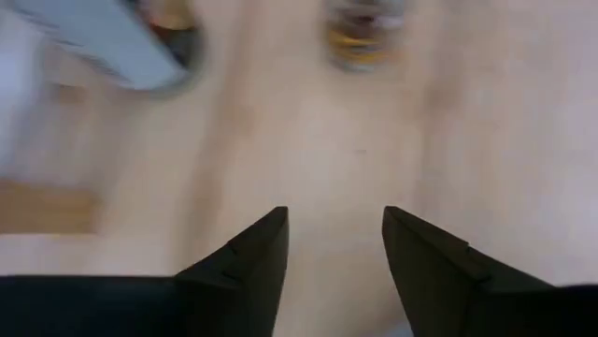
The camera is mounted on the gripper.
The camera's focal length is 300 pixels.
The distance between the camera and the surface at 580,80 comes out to 15.2 centimetres.
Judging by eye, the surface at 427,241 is 7.6 centimetres from the camera.
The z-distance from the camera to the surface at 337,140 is 15.5 centimetres.
